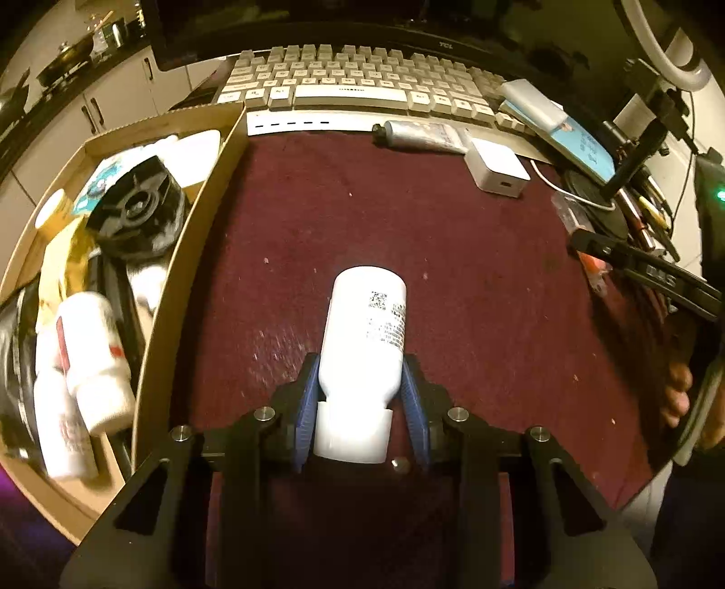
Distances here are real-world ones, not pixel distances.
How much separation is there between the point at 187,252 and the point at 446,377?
0.475 ft

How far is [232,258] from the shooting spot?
0.488 feet

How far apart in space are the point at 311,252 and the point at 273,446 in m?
0.111

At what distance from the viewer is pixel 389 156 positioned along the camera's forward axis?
204 millimetres

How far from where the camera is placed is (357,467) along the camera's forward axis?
0.109m

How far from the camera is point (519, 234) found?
0.606 feet

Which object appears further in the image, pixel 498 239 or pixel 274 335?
pixel 498 239

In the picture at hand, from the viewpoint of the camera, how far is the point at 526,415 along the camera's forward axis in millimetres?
126

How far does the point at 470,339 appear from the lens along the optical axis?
0.143 meters

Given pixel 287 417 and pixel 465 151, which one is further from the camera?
pixel 465 151

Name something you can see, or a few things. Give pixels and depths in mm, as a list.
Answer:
- dark red mat (408, 218): 176 mm
- grey tube (422, 134): 202 mm
- white plastic bottle (365, 335): 107 mm
- cardboard box (200, 236): 136 mm
- white charger cube (496, 170): 184 mm
- keyboard (345, 77): 215 mm

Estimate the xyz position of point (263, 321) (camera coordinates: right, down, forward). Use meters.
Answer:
(-0.049, 0.012, 0.135)

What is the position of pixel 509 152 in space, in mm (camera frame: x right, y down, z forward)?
(136, -131, 202)

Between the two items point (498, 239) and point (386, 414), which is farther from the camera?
point (498, 239)

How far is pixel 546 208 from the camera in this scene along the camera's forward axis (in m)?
0.206

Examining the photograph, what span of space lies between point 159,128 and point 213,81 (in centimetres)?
18.0

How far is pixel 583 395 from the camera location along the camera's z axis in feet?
0.435

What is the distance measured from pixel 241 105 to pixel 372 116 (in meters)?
0.118
